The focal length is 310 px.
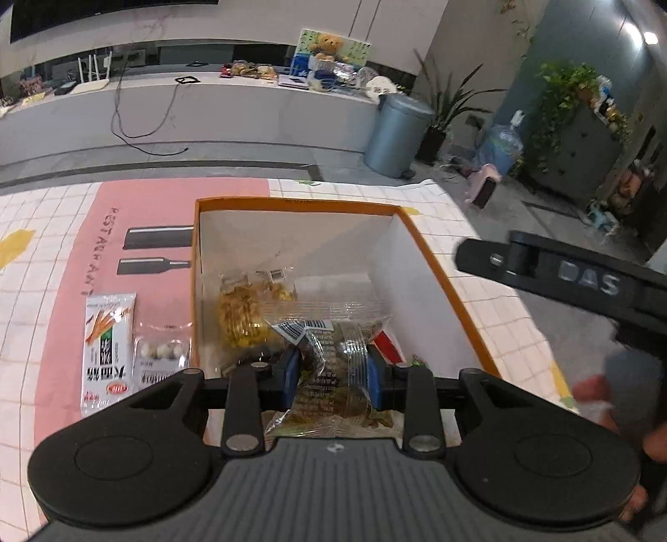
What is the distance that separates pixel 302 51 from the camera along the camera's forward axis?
1278 millimetres

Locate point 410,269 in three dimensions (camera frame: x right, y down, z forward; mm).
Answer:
(78, -11, 319)

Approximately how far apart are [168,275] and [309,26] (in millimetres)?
1555

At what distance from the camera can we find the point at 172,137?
4.013ft

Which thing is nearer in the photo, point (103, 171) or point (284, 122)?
point (103, 171)

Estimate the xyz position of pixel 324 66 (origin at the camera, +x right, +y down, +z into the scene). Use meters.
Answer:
(-0.059, -1.056, 1.282)

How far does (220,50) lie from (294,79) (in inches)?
18.69

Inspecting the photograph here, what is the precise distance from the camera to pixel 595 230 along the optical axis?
235.7cm

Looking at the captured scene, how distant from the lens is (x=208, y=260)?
302mm

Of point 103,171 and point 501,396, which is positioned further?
point 103,171

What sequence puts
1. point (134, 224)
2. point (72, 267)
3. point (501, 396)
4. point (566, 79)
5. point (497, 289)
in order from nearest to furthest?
point (501, 396) → point (72, 267) → point (134, 224) → point (497, 289) → point (566, 79)

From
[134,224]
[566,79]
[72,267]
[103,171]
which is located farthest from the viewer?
[566,79]

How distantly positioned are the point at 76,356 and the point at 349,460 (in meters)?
0.315

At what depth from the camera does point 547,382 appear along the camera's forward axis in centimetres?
36.3

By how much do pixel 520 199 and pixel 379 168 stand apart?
1.223 meters

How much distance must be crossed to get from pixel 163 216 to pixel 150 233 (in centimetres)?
4.0

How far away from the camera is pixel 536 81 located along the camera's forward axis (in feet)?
5.257

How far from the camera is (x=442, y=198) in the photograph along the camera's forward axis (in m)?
0.624

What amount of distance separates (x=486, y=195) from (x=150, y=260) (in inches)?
62.38

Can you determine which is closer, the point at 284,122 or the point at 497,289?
the point at 497,289

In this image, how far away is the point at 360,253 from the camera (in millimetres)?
369

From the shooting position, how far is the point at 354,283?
387mm

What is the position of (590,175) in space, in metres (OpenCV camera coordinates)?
(2.454, -1.001, 2.109)
